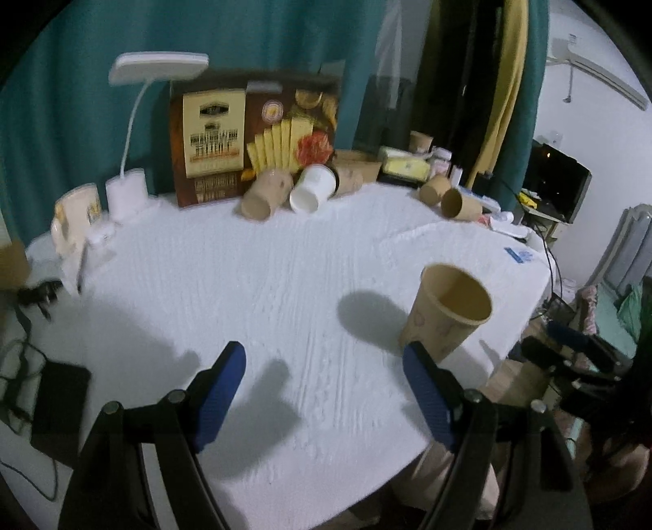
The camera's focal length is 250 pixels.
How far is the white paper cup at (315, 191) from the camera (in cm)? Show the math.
Real span ≈ 6.1 cm
Edge pixels: (297, 181), (327, 199)
Span in pixels = √((327 - 297)² + (199 - 181)²) = 35 px
Distance = focal length · real span / span in pixels = 250 · 6.1 / 35 = 43.6 cm
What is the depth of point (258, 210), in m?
0.38
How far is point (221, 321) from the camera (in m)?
0.23
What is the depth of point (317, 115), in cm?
42.1
